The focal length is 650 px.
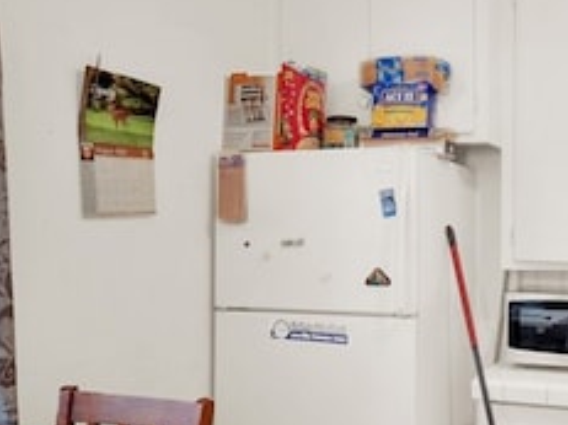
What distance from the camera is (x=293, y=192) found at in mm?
2276

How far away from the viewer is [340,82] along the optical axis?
258 centimetres

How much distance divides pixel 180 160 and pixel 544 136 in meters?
1.29

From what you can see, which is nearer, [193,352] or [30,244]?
[30,244]

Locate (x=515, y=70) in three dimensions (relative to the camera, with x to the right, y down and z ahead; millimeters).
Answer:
(879, -548, 2367)

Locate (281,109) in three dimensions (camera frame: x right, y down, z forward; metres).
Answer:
(0.02, -0.37, 2.43)

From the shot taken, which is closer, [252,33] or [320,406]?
[320,406]

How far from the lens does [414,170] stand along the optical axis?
206 cm

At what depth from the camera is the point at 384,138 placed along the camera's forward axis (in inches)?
93.2

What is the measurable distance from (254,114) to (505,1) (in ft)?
3.40

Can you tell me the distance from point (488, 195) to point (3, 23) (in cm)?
168

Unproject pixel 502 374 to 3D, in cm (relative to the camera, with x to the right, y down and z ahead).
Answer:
(76, 57, 216)

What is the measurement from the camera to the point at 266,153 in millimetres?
2334

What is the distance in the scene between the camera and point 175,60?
2.33 metres

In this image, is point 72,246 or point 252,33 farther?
point 252,33

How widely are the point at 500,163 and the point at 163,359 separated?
4.63 ft

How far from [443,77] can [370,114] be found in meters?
0.32

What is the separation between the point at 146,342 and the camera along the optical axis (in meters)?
2.22

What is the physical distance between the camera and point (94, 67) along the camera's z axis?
2.06 meters

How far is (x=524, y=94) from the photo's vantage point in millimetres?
2337

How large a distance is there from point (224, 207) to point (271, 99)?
16.9 inches
